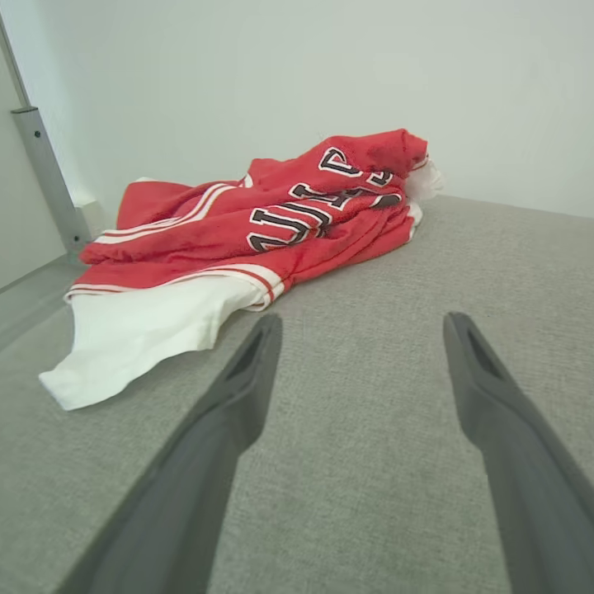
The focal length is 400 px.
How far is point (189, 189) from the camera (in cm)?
42.0
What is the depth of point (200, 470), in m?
0.068
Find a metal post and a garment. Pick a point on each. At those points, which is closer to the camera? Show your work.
Metal post: at (45, 178), depth ≈ 79.0 cm
Garment: at (248, 231), depth ≈ 29.8 cm
Compare the depths: 29.8 < 79.0
Closer to the camera: garment
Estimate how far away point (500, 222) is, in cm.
41.6
